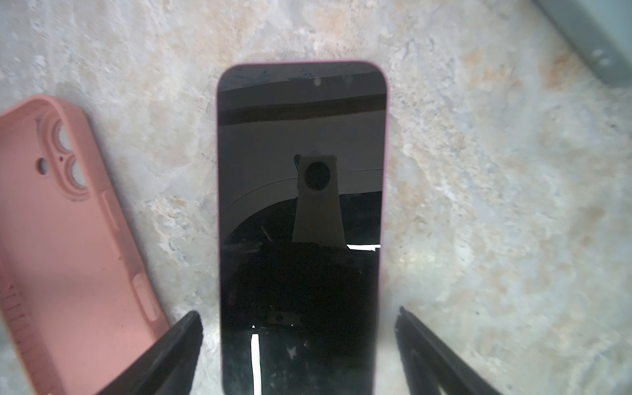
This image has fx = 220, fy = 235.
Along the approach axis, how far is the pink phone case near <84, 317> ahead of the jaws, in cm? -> 1.7 cm from the fingertips.
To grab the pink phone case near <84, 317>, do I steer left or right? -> Confirmed: left.
